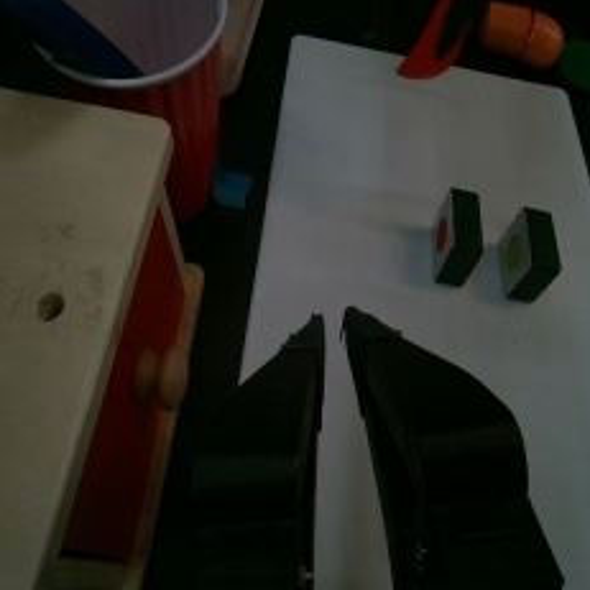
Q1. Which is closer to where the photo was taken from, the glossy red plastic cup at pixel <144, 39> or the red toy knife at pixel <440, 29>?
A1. The glossy red plastic cup.

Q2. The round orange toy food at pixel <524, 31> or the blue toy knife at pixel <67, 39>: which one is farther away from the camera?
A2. The round orange toy food.

